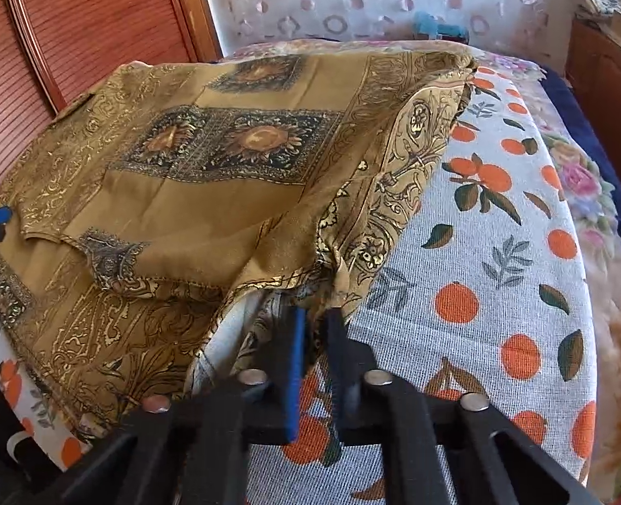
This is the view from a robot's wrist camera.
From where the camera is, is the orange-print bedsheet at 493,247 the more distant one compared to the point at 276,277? Yes
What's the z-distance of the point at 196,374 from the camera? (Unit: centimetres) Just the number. 11.3
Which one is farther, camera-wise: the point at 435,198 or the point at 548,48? point at 548,48
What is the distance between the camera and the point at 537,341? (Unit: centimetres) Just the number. 13.6
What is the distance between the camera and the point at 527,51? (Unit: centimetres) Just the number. 128.5
